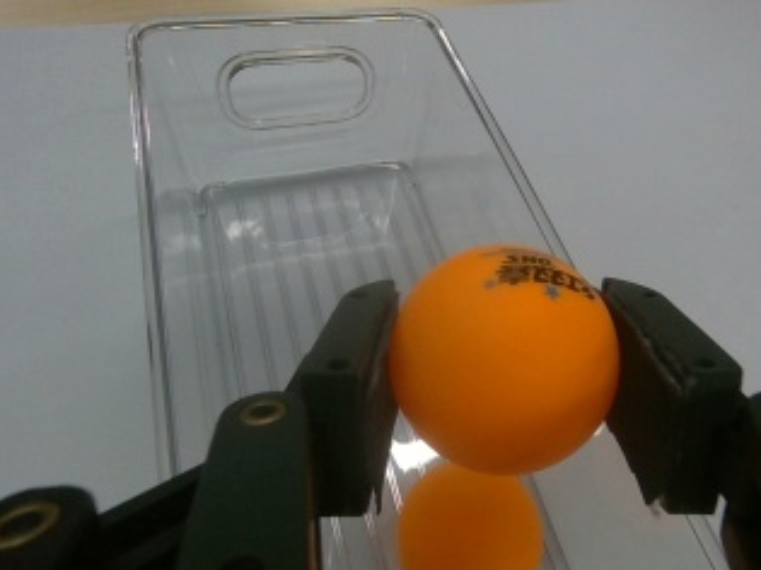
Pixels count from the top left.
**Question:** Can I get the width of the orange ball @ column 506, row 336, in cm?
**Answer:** 3.4 cm

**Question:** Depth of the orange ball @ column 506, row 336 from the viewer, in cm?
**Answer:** 6.6 cm

